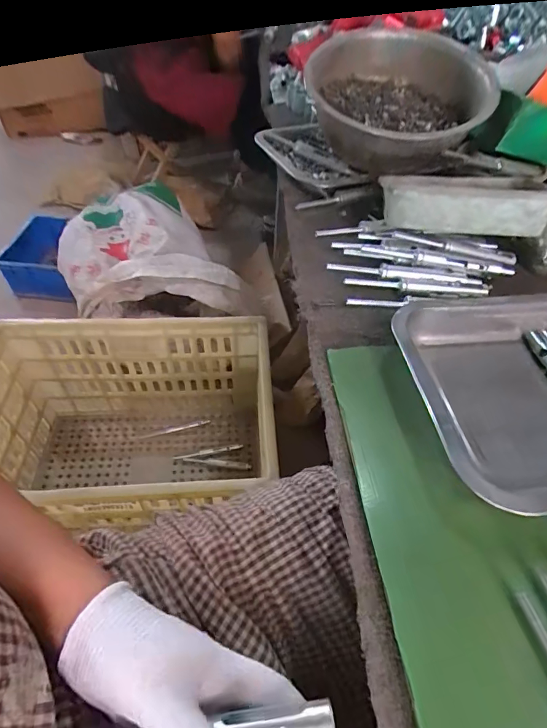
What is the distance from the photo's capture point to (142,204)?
3.968ft

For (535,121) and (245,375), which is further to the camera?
(245,375)

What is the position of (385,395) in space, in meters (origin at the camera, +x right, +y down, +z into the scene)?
(0.089, 0.025, 0.330)

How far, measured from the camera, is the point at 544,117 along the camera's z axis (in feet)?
1.552

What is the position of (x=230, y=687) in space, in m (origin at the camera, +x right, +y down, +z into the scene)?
(-0.024, 0.178, 0.230)

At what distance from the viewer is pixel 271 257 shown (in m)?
1.184

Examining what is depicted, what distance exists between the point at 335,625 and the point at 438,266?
0.354 meters

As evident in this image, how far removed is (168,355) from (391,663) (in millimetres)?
697

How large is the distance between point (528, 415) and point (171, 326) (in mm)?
614

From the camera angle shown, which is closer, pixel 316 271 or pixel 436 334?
pixel 436 334

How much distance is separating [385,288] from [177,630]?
0.337 m

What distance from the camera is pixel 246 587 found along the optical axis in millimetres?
356

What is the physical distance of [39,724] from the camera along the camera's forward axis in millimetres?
203

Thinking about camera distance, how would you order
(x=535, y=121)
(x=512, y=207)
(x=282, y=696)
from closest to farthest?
1. (x=282, y=696)
2. (x=512, y=207)
3. (x=535, y=121)

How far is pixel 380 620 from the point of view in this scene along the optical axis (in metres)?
0.240

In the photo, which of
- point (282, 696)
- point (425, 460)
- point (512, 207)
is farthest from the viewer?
point (512, 207)

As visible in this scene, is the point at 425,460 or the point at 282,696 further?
the point at 425,460

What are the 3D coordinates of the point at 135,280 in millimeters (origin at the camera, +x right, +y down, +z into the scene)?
(-302, -183, 913)

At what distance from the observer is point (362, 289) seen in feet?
1.372

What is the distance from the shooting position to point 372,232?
471mm

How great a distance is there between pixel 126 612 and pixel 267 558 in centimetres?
15.2

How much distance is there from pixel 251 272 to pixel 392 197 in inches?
29.39

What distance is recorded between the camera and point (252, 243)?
1.306 metres
